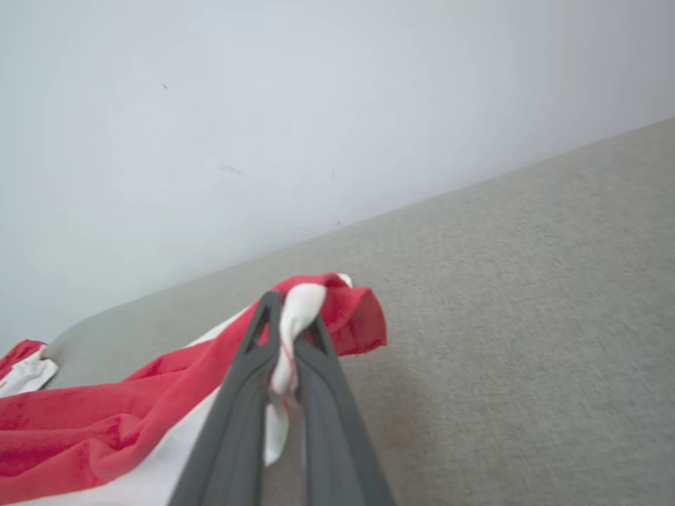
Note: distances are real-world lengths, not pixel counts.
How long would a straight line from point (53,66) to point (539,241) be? roughly 70.8 centimeters
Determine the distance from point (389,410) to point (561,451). ~8.5 centimeters
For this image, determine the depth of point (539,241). Point (539,241) sits about 28.5 centimeters away.
